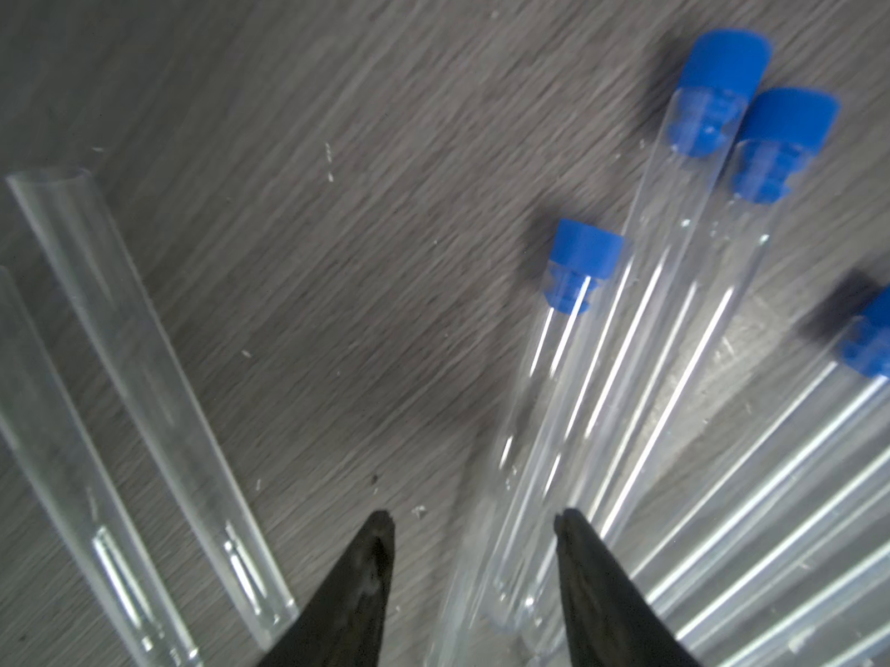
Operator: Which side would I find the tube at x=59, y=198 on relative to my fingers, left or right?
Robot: left
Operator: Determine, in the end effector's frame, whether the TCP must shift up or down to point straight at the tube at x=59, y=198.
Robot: up
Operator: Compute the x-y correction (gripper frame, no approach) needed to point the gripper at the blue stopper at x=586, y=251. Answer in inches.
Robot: right 1.2 inches, up 2.5 inches
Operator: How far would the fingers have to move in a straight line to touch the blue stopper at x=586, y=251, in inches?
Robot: 2.9 inches
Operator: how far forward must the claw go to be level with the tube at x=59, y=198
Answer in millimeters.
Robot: 46 millimeters
